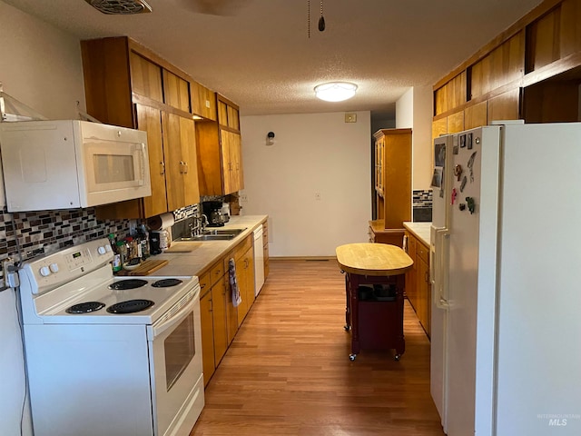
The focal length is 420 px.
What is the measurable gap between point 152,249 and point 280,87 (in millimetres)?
2135

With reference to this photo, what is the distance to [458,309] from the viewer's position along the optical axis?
2.03 meters

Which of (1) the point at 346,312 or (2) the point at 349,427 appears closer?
(2) the point at 349,427

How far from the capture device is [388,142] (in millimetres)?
4906

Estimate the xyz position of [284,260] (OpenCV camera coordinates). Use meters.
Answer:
(-0.10, 0.69, 6.90)

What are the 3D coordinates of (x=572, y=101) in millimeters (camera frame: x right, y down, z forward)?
(1646, -681, 2469)

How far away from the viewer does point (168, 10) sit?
2.17 metres

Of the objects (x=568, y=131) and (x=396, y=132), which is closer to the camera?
(x=568, y=131)

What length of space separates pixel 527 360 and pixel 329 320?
257 cm

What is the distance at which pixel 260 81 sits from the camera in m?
4.04

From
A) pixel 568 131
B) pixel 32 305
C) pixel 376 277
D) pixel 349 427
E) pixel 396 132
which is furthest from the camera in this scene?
pixel 396 132

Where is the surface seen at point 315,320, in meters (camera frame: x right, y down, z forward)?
(0.25, 1.02, 4.23)

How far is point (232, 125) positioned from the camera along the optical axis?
535cm

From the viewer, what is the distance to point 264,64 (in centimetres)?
336

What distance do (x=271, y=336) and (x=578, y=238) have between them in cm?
275

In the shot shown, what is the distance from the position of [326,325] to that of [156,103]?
8.22 feet

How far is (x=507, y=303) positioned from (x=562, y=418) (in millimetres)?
546

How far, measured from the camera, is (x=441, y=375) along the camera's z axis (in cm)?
238

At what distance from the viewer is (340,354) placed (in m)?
3.45

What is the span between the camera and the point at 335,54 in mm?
3129

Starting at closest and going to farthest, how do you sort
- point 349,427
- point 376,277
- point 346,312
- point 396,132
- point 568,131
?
1. point 568,131
2. point 349,427
3. point 376,277
4. point 346,312
5. point 396,132

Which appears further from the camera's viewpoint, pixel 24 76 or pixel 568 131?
pixel 24 76

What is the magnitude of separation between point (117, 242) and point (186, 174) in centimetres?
93
